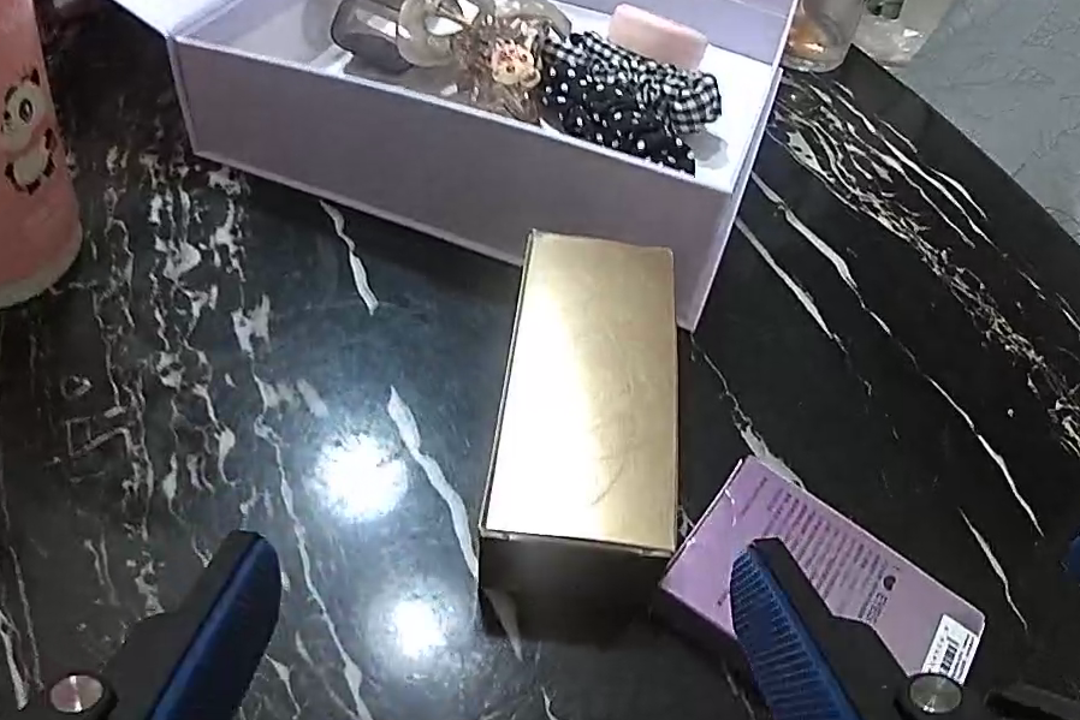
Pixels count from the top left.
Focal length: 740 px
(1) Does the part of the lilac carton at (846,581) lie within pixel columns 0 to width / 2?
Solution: No.
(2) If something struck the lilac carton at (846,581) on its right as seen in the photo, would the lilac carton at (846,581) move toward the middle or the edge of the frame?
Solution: The middle.
